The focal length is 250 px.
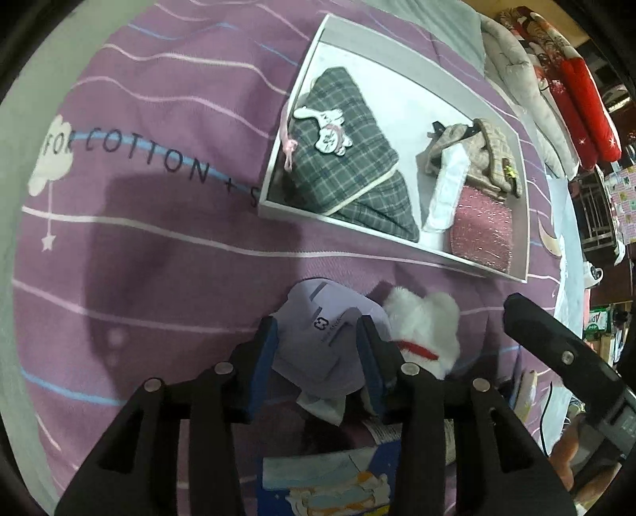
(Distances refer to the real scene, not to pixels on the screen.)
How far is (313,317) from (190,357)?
68mm

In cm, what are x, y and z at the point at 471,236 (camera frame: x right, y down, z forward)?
(14.2, -2.3, 18.9)

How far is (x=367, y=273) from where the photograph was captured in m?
0.159

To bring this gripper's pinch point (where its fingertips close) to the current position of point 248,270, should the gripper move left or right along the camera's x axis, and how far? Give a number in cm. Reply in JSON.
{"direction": "left", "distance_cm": 3.8}

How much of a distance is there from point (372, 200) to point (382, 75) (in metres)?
0.162

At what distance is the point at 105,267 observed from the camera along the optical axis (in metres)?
0.082

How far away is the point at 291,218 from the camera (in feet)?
0.447

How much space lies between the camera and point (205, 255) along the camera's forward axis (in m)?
0.124

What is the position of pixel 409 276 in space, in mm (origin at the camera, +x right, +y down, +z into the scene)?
(67, 11, 166)

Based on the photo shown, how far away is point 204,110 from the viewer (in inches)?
4.54

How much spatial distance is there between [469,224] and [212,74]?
23.8 centimetres

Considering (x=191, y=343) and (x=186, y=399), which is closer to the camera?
(x=186, y=399)

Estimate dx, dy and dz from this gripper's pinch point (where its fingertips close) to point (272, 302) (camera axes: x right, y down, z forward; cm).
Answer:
(-2.4, -1.2, 0.6)

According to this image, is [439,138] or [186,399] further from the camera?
[439,138]

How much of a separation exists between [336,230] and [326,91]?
0.087m

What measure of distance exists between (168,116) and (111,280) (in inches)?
3.70

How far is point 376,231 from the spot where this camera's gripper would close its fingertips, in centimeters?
6.3

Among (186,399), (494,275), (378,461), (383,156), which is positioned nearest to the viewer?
(186,399)

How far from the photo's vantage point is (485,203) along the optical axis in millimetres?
195

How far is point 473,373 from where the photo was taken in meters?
0.158

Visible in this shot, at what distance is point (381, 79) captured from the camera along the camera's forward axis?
18.2 cm

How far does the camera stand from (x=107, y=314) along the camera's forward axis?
0.267 feet

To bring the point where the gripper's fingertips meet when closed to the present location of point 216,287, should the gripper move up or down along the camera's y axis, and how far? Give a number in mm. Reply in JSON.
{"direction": "up", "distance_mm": 21}

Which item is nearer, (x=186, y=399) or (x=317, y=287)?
(x=186, y=399)

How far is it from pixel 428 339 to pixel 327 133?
0.124 meters

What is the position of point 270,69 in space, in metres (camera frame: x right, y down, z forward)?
(-0.034, -0.146, 0.141)

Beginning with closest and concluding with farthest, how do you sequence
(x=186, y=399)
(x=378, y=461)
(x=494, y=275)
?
(x=186, y=399)
(x=378, y=461)
(x=494, y=275)
